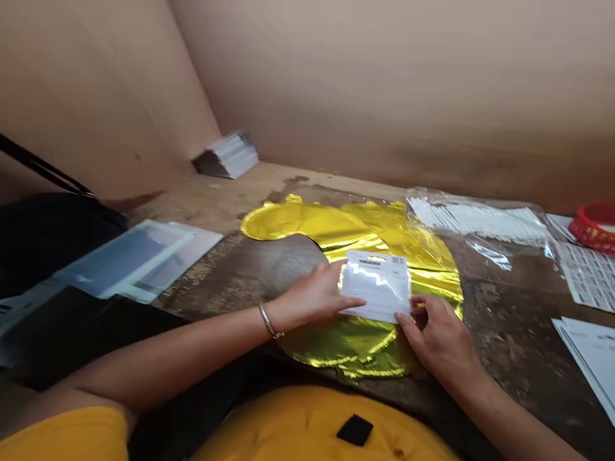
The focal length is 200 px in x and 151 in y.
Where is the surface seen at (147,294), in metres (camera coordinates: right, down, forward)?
(-0.263, 0.141, 0.348)

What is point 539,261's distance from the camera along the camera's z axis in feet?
1.298

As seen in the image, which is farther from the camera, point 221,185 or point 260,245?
point 221,185

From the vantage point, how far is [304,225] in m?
0.466

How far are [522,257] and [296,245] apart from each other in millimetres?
469

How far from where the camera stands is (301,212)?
0.502 metres

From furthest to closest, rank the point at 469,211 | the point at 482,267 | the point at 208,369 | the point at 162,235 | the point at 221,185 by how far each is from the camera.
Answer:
the point at 221,185
the point at 469,211
the point at 162,235
the point at 482,267
the point at 208,369

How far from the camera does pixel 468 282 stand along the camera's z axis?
0.360 meters

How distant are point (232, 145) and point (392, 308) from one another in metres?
0.637

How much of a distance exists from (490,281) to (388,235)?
0.212 m

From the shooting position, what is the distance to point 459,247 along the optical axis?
1.366 feet

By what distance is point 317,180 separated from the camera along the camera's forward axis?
60.0 centimetres

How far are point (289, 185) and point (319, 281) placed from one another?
0.416 meters

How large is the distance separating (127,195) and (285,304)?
557 mm

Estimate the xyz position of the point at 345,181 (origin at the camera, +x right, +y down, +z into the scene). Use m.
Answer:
(0.114, -0.191, 0.592)

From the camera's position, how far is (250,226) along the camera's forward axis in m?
0.465

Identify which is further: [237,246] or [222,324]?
[237,246]

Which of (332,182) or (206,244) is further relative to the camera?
(332,182)

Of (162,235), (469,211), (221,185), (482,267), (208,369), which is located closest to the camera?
(208,369)

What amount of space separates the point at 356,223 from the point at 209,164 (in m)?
0.490

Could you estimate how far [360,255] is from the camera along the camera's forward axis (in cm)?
39.5

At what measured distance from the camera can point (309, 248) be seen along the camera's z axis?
41.7cm

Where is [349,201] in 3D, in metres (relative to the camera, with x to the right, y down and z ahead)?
(0.112, -0.103, 0.533)
